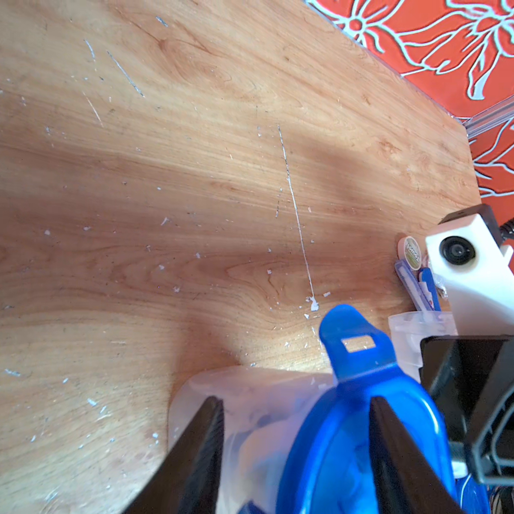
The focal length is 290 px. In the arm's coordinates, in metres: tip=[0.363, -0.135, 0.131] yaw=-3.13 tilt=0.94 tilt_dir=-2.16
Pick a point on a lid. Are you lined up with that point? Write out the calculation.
Lid: pixel (333, 444)
Spot straight below the gripper: (299, 411)
Gap right in the image ~ 0.006 m
Gap up in the image ~ -0.008 m
Image right, in the arm's axes = (cos(yaw), sin(yaw)) = (cos(-3.13), sin(-3.13)) = (-1.000, -0.012)
Image up, in the arm's axes = (-sin(yaw), cos(yaw)) = (0.012, -1.000)
Move = gap right * image right + gap up * image up = 0.006 * (-1.000, -0.012) + (-0.008) * (0.012, -1.000) = (-0.006, 0.008) m
Target = tip + move = (0.363, -0.135) + (-0.006, 0.008) = (0.357, -0.127) m
Distance to move = sqrt((-0.006)**2 + 0.008**2) = 0.010 m
Lined up (within 0.02 m)? 0.010 < 0.02, so yes
